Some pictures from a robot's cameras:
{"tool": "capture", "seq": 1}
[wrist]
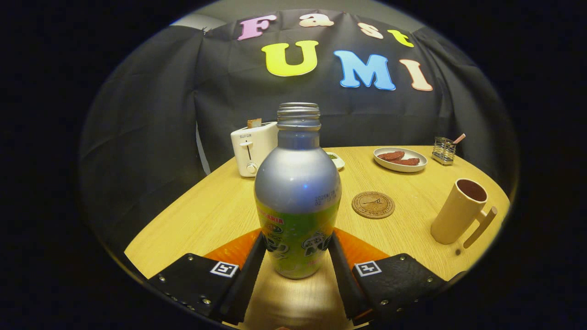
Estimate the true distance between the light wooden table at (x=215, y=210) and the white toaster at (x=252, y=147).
approximately 21.2 centimetres
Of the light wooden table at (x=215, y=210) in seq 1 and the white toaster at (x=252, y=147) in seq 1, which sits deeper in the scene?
the white toaster
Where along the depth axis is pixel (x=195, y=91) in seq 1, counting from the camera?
approximately 64.4 centimetres
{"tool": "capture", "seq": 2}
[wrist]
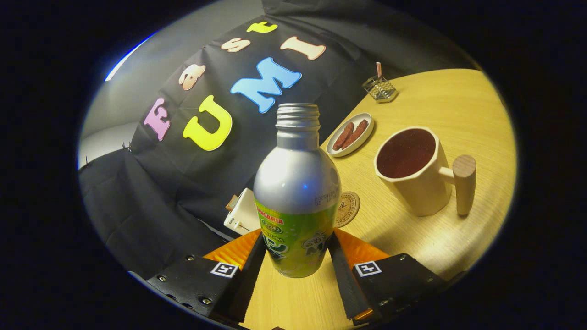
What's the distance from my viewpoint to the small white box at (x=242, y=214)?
approximately 44.1 centimetres
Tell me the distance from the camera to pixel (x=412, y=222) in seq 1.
approximately 18.6 centimetres
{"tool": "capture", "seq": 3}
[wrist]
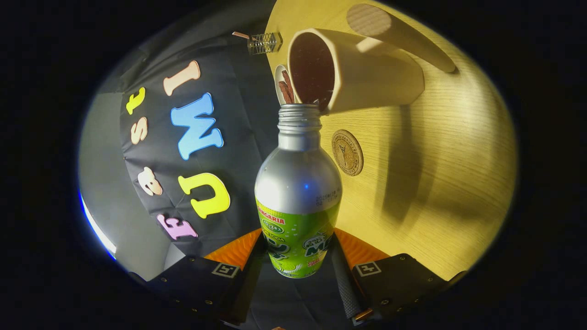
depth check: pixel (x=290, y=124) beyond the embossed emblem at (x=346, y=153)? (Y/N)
N
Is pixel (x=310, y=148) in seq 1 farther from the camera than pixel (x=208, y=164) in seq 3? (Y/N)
N
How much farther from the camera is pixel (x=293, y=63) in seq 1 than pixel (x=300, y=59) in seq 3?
49.4 centimetres
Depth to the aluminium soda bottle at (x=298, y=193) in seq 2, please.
approximately 8.0 centimetres
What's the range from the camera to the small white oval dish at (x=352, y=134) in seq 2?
approximately 43.6 centimetres
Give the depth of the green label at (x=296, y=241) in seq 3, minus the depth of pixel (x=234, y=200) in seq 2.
-43.3 centimetres
